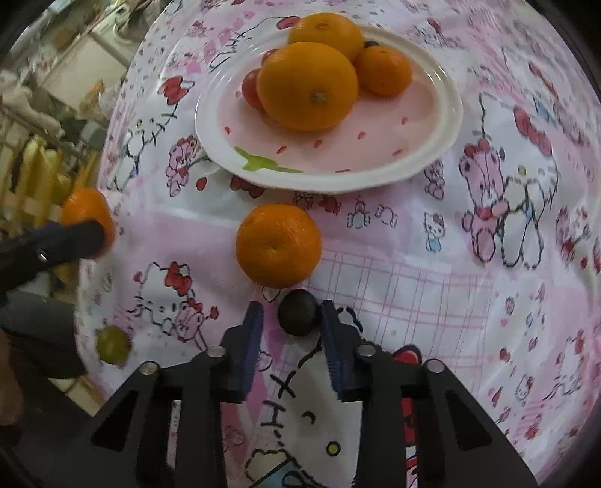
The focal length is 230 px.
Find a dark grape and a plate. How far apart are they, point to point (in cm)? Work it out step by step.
Dark grape: pixel (298, 312), depth ≈ 11.4 cm
Plate: pixel (447, 124), depth ≈ 10.3 cm
Offset across the image ≈ 14.2 cm
Depth offset = 11.4 − 10.3 = 1.1 cm
Distance = √(offset across the image² + depth offset²) = √(14.2² + 1.1²) = 14.2 cm
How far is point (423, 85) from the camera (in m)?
0.121
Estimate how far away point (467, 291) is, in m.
0.100
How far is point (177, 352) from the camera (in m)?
0.134
